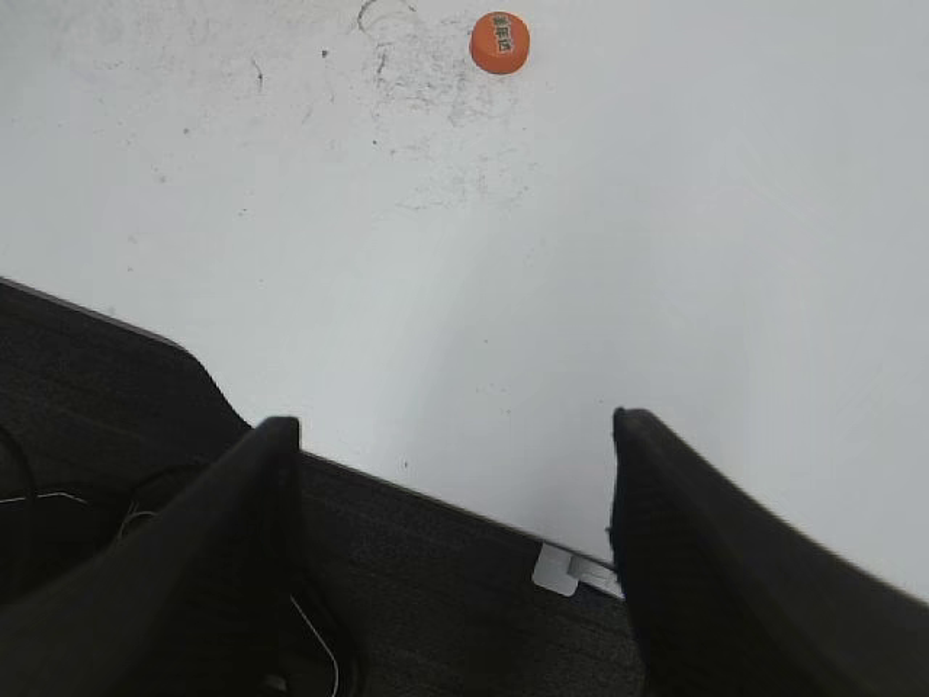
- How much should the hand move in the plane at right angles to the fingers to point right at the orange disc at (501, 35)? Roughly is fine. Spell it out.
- Twenty-six millimetres to the right, fifty-six millimetres up
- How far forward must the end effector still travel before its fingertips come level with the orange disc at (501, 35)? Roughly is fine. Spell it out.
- Two hundred eighty millimetres
